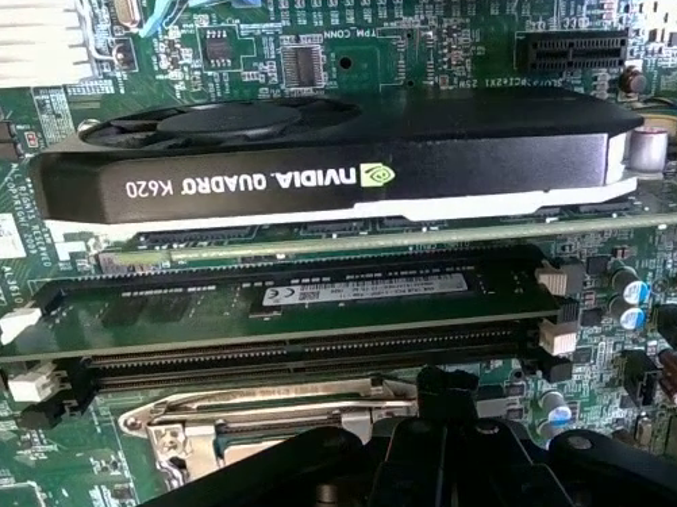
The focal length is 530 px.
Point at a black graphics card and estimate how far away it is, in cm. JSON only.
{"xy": [419, 156], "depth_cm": 7.3}
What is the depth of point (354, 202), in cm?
7.5
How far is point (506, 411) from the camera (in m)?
0.174
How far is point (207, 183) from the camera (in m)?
0.072
